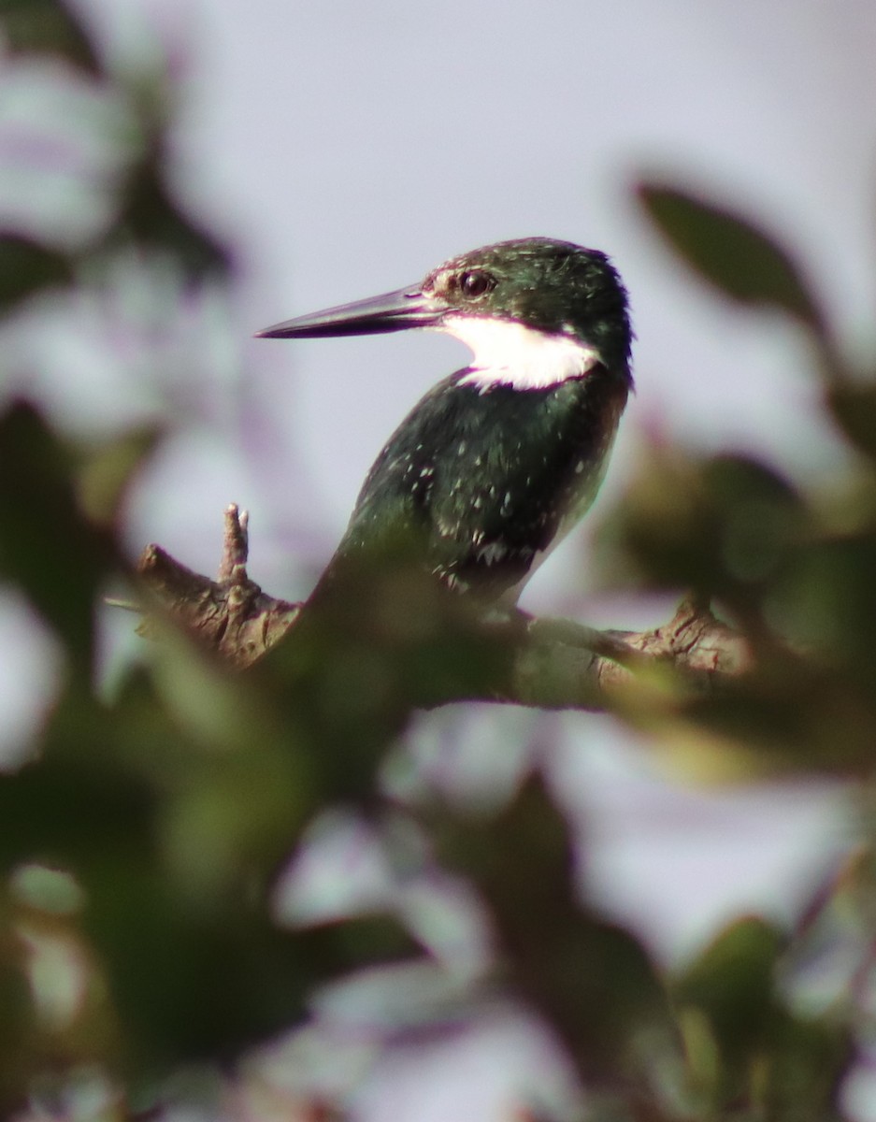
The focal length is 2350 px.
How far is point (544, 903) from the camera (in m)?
0.289
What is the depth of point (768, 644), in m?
0.286
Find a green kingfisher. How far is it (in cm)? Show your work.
Position in the image: (497, 409)
Edge pixels: (443, 582), (551, 241)
Apparent span = sqrt((551 - 443)**2 + (582 - 241)**2) = 358 px
Real span ~ 9.1 cm
Depth = focal length * real span / apparent span = 2350 * 9.1 / 358 = 59.7 cm
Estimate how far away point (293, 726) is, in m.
0.287
